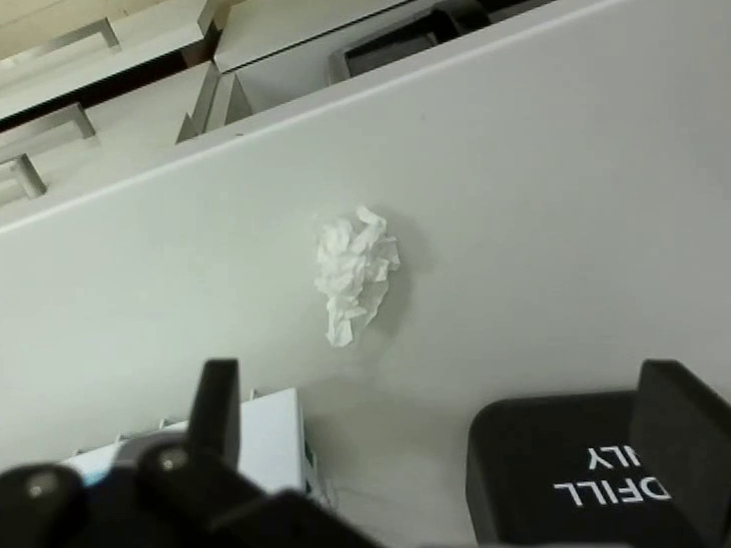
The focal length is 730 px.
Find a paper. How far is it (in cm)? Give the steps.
Pixel: (356, 247)
Endpoints: (319, 274), (388, 279)
Size in the image = sqrt((388 - 319)^2 + (279 - 274)^2) = 69 px
Real size: about 4.3 cm
Distance from the camera = focal length * real size / size in the image = 730 * 4.3 / 69 = 45.5 cm
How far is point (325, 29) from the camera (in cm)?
84.3
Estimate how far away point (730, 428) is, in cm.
12.7
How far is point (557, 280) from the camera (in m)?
0.478
